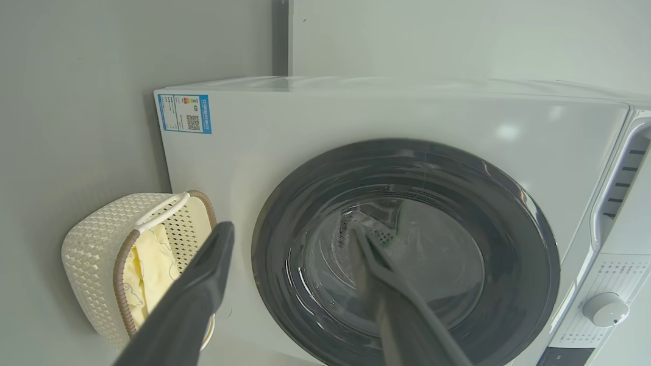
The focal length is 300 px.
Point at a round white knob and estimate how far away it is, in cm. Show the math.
Position in the image: (606, 308)
Opposite edges: (591, 322), (618, 296)
Size in the image = √((618 - 591)² + (322 - 296)²) = 37 px
True size ≈ 5.2 cm
Depth = focal length × true size / size in the image = 300 × 5.2 / 37 = 42.2 cm
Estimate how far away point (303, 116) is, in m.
0.447
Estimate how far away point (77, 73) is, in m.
0.437
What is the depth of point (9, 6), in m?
0.341
